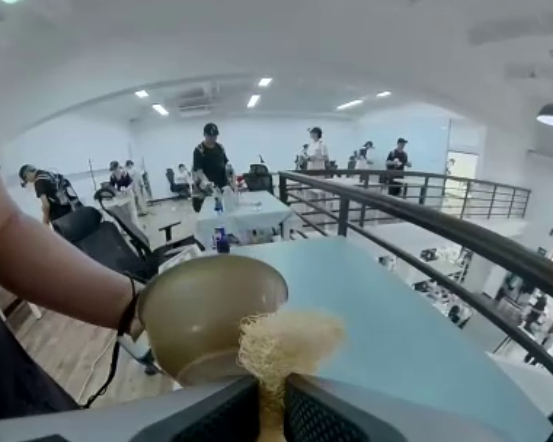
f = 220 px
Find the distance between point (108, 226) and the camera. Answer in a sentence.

Point (108, 226) has a depth from the camera of 1.29 m.

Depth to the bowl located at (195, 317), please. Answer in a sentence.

The camera is separated from the bowl located at (195, 317) by 0.11 m.

